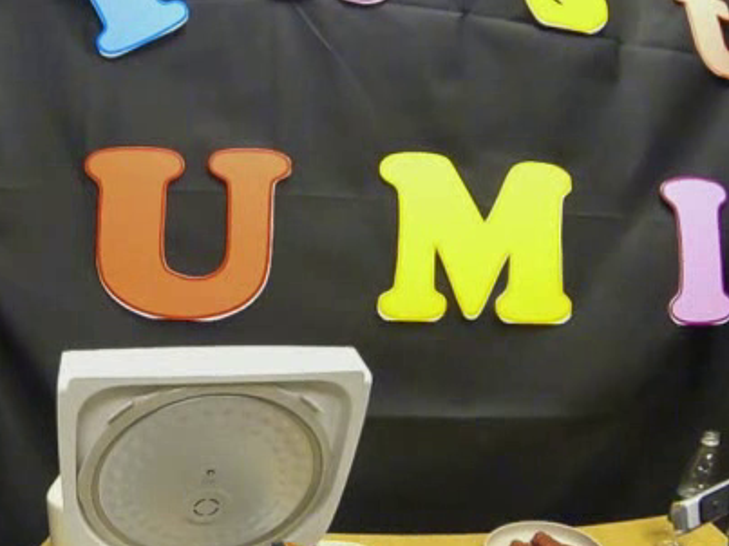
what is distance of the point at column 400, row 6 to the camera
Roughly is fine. 88 cm
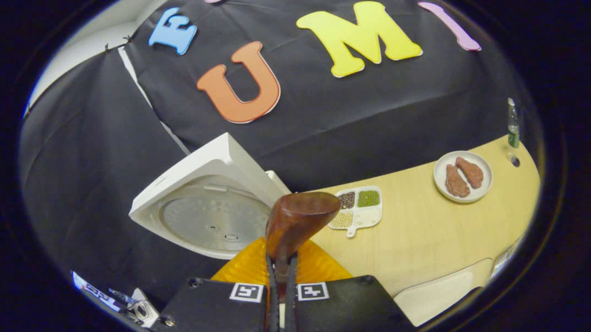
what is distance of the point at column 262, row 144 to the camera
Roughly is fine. 65 cm
